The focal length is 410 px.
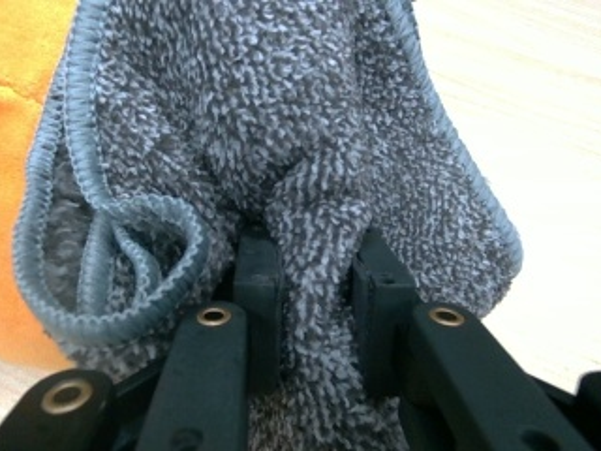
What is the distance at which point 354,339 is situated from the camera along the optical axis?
0.083 meters

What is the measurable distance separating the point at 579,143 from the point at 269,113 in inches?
8.45

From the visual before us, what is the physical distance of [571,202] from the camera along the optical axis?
0.211m

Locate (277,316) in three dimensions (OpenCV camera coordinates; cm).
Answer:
(-0.4, 1.7, 7.6)

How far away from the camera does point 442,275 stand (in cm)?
10.7

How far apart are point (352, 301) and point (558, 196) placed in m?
0.175

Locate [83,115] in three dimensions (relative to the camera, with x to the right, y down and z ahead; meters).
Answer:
(-0.043, -0.022, 0.078)

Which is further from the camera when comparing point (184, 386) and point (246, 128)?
point (246, 128)

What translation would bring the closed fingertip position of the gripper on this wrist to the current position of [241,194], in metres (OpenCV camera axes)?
(-0.013, -0.015, -0.023)

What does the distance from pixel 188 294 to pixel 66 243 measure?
28 mm

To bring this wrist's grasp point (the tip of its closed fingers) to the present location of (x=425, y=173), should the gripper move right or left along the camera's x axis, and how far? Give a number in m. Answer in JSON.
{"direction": "right", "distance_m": 0.032}

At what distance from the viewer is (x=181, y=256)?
0.086 m

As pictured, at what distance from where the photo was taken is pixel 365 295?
79 millimetres

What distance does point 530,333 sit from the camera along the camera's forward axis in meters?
0.176

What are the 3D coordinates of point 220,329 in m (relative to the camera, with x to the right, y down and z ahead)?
(-0.013, 0.017, 0.066)

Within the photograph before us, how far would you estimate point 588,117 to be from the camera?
24.1 centimetres

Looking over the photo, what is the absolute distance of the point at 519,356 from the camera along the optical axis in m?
0.171

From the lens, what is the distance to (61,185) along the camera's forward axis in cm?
8.1

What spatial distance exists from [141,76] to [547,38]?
0.281 meters

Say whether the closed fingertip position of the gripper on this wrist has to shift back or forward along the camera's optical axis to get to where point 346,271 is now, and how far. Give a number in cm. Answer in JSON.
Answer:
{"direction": "back", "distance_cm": 2.6}

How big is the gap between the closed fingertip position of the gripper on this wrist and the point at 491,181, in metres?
0.140

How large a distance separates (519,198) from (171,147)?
0.182 metres

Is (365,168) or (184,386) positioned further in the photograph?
(365,168)

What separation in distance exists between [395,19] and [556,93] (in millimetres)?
196

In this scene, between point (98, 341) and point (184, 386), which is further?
point (98, 341)
